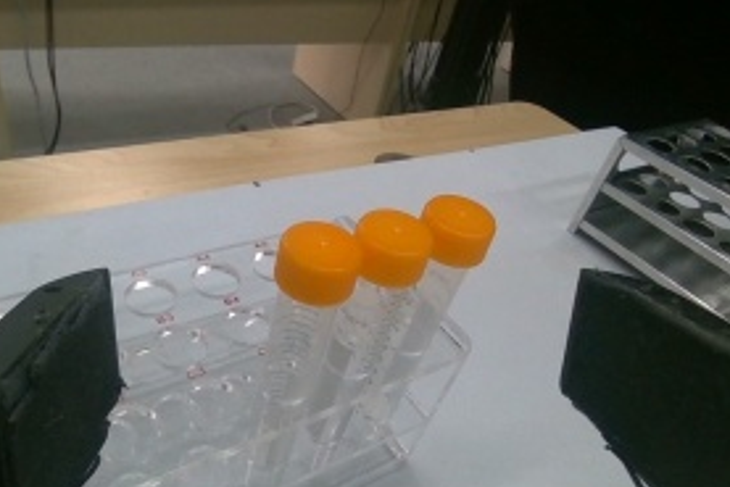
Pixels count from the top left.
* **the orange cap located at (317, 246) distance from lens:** 13.8 centimetres
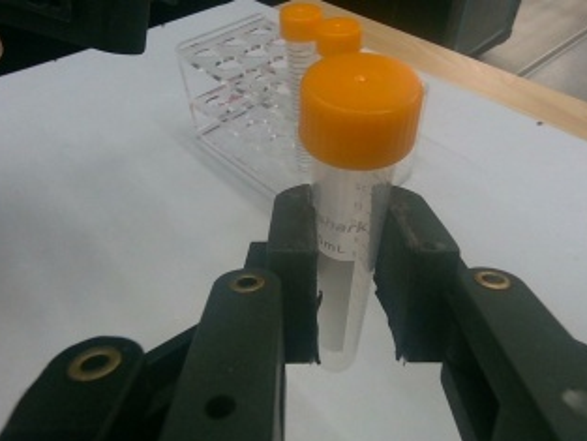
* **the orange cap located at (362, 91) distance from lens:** 5.8 centimetres
